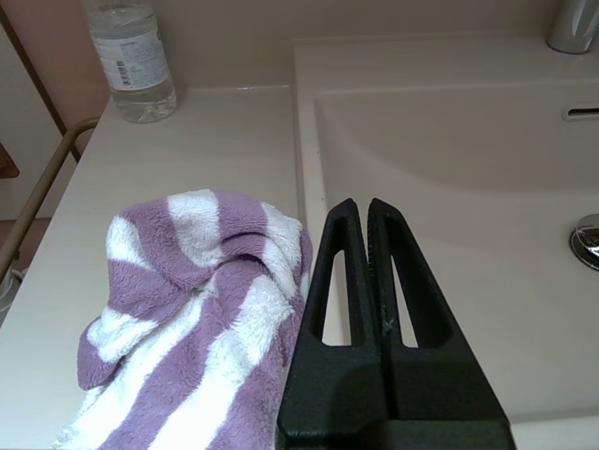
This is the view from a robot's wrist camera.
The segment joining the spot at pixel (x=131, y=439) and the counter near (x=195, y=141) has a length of 31.8 centimetres.
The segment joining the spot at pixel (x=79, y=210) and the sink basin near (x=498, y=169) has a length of 40.7 centimetres.
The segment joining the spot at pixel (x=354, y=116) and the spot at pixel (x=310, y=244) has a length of 20.0 centimetres.
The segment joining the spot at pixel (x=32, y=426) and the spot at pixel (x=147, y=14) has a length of 36.2 centimetres.
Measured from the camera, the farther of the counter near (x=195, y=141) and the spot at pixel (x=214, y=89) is the spot at pixel (x=214, y=89).
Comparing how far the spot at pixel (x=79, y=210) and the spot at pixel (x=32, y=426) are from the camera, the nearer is the spot at pixel (x=32, y=426).
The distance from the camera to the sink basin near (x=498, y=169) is 44.6 centimetres.
